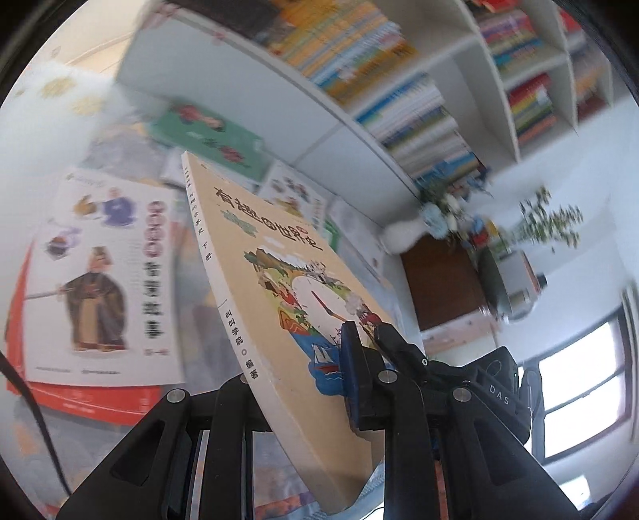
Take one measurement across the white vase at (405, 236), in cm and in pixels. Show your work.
Real span ≈ 8.8 cm
Opposite edges: (398, 221), (411, 247)
Apparent span = √((411 - 398)² + (247 - 221)²) = 29 px
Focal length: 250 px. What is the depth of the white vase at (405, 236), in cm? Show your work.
Depth = focal length · real span / apparent span = 250 · 8.8 / 29 = 75.9 cm
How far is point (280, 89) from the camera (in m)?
0.382
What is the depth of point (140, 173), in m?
0.253
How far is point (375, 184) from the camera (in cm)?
64.7
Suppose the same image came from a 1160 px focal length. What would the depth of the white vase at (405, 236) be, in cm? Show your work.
Depth = focal length · real span / apparent span = 1160 · 8.8 / 29 = 352.0 cm
